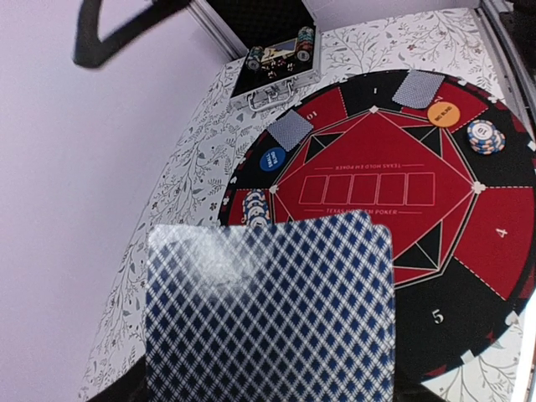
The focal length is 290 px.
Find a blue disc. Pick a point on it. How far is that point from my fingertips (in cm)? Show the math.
Where the fingertips would meet: at (267, 341), depth ≈ 9.4 cm
Blue disc: at (272, 159), depth ≈ 47.2 cm
Ahead = object depth - fingertip depth = 47.2 - 9.4 = 37.8 cm
Right of the fingertips ≈ 1.0 cm
Down from the fingertips ≈ -11.4 cm
Total distance = √(ahead² + right² + down²) = √(37.8² + 1.0² + (-11.4)²) = 39.5 cm
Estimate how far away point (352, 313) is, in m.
0.06
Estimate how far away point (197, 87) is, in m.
0.75
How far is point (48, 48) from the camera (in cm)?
41.5
